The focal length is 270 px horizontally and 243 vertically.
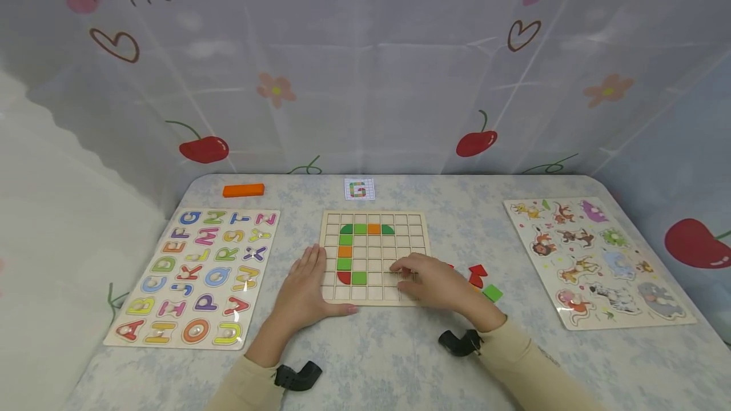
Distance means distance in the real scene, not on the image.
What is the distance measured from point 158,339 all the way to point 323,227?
340 mm

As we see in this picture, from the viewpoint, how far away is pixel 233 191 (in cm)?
63.4

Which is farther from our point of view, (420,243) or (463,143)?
(463,143)

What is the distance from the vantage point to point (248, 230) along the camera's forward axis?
0.570 meters

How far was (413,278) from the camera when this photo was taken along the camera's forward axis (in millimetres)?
504

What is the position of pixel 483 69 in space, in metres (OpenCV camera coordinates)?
(0.199, -0.250, 0.450)

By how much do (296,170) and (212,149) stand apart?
19.2 centimetres

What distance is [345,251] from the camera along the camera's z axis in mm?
541

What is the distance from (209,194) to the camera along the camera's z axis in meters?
0.646

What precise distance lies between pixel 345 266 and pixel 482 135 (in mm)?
436

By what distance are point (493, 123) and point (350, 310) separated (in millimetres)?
515

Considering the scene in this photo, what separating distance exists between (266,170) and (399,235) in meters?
0.377

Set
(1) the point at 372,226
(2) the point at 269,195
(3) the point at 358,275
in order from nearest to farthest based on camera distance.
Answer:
(3) the point at 358,275
(1) the point at 372,226
(2) the point at 269,195

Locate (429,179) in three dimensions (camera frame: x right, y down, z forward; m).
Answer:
(0.162, -0.070, 0.665)

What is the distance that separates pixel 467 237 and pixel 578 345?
25.0 centimetres

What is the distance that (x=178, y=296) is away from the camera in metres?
0.482

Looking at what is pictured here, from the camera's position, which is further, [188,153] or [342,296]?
[188,153]

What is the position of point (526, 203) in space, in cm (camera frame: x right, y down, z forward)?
(36.7, -0.5, 61.1)

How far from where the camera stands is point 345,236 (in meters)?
0.562

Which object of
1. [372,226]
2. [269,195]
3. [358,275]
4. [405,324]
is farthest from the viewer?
[269,195]

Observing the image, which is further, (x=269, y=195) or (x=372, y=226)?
(x=269, y=195)

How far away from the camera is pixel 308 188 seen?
0.652 metres

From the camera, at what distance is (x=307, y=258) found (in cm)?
51.9
